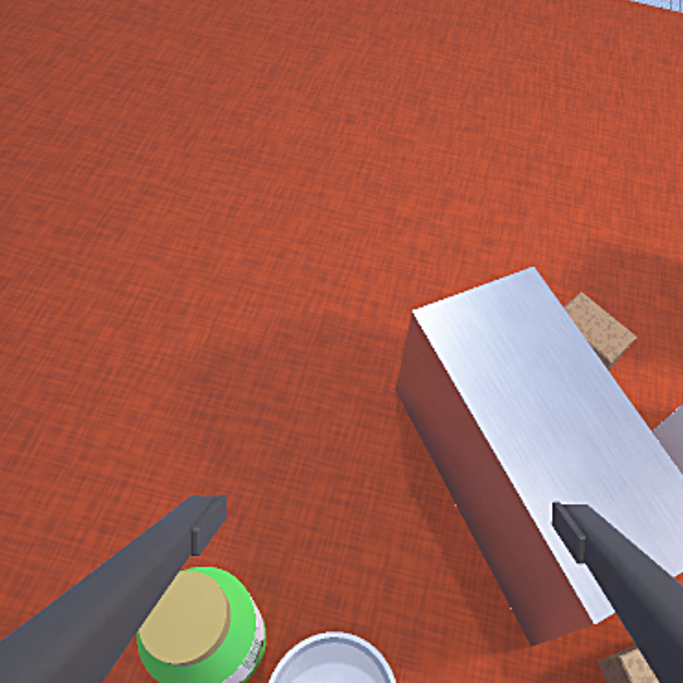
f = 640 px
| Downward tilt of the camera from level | 60 degrees |
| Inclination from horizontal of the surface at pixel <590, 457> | 0 degrees |
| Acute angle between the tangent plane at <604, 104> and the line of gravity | 90 degrees |
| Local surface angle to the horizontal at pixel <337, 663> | 0 degrees |
